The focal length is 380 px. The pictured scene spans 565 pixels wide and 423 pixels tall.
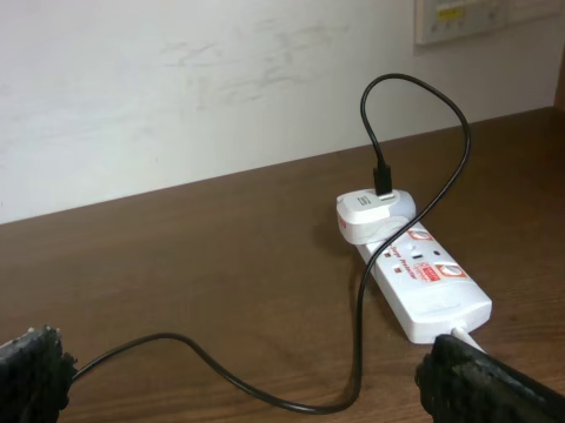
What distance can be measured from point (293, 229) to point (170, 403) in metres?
0.24

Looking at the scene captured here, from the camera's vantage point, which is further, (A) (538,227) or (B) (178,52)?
(B) (178,52)

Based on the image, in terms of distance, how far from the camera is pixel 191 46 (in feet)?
1.71

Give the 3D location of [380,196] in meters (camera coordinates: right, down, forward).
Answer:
(0.093, -0.014, 0.374)

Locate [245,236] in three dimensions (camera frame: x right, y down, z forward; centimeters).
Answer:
(-4.5, 3.0, 45.8)

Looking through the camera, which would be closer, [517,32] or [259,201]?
[259,201]

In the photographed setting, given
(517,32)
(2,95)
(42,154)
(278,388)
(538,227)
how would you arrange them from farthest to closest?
(517,32), (42,154), (2,95), (538,227), (278,388)

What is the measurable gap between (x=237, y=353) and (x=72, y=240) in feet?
1.09

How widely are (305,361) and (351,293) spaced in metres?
0.08

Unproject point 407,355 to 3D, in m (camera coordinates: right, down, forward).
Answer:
(0.091, 0.106, 0.289)

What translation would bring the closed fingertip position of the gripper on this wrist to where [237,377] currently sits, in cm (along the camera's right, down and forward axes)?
(-2.6, 9.2, 19.3)

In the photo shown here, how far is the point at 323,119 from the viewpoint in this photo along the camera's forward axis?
60.8 cm

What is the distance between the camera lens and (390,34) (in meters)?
0.57

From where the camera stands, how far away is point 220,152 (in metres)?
0.60

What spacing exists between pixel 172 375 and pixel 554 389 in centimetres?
26.2

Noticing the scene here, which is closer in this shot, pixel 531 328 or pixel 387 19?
pixel 531 328

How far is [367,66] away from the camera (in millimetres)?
582

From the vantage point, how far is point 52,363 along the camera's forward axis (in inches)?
3.29

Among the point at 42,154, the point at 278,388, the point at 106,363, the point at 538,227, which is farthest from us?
the point at 42,154

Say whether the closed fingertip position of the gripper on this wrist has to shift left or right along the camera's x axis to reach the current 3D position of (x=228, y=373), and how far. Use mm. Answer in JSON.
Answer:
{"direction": "left", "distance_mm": 33}

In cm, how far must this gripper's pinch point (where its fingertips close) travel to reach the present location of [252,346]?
23.3

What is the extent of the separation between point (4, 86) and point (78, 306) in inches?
13.53

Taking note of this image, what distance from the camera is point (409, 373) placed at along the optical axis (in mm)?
277

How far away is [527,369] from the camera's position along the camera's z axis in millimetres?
268

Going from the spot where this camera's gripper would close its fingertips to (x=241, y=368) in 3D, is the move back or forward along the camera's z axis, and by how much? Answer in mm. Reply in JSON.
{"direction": "forward", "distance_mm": 201}

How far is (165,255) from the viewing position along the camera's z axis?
0.45 metres

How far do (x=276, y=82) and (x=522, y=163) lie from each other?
347 millimetres
